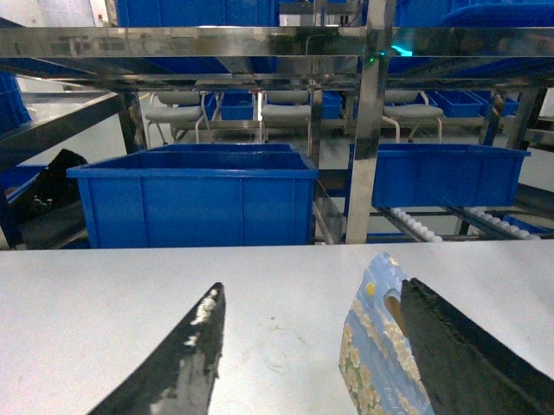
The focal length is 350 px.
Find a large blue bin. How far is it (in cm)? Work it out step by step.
Position in the image: (158, 199)
Endpoints: (82, 200), (313, 196)
Size in the image = √((313 - 82)² + (200 - 196)²) = 231 px
Real size ≈ 44.0 cm
Distance = focal length × real size / size in the image = 350 × 44.0 / 231 = 66.7 cm
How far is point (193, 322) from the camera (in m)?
0.08
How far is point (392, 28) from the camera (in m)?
0.48
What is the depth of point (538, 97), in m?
1.14
